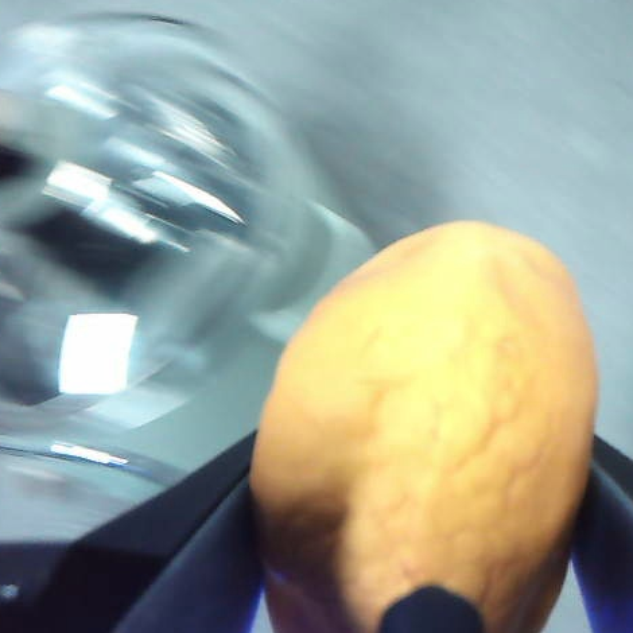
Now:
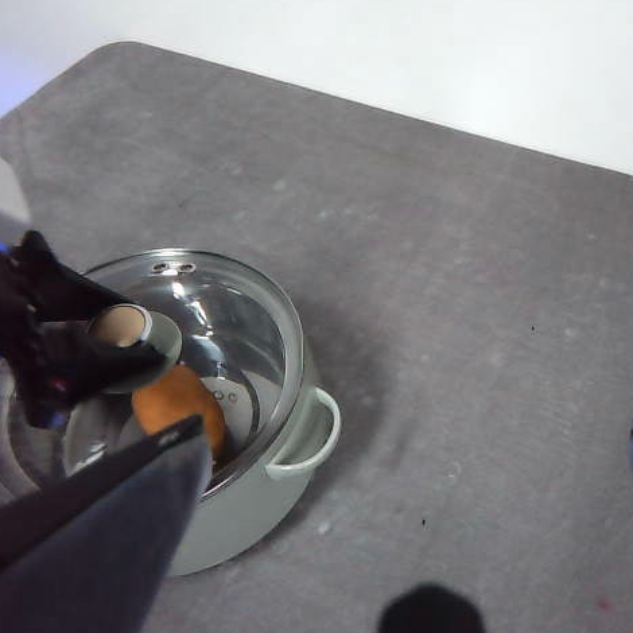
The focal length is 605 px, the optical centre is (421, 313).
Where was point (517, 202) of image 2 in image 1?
out of view
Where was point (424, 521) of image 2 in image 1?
hidden
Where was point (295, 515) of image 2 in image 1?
hidden
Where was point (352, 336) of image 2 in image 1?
[397, 158]
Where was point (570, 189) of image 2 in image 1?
out of view
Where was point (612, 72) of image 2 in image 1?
out of view
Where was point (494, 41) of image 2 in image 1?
out of view
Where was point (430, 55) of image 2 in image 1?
out of view
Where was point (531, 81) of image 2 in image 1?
out of view
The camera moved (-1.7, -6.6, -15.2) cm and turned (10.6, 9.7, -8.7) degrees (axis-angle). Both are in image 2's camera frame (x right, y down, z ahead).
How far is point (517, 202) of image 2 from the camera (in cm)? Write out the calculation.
In image 1: out of view, so can't triangulate
Estimated depth ≈ 77.2 cm
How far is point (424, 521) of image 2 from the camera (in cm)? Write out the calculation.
In image 1: hidden, so can't triangulate
Estimated depth ≈ 53.2 cm
